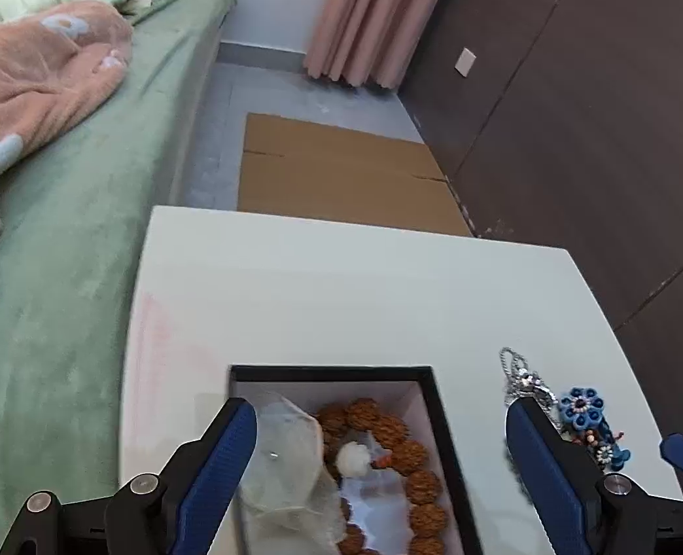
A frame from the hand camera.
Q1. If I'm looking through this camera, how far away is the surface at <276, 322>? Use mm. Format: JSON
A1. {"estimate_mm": 261}

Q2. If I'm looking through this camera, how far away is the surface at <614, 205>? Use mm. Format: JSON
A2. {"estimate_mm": 685}

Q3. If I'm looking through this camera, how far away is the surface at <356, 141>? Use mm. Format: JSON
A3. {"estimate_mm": 1327}

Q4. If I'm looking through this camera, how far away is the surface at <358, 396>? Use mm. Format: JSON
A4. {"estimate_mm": 200}

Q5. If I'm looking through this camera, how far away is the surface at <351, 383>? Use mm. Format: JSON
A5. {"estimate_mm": 191}

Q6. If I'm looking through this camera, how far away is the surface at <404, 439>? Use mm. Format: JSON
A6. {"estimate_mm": 192}

